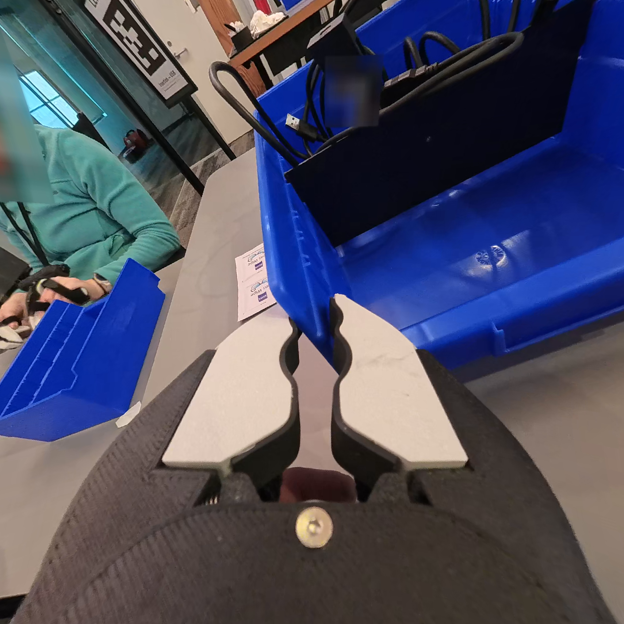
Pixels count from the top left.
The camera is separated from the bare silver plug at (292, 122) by 0.253m.
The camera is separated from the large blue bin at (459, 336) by 0.115m.
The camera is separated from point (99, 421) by 0.465m.
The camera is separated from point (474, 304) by 0.118m.
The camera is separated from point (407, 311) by 0.191m.
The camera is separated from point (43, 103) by 4.517m.
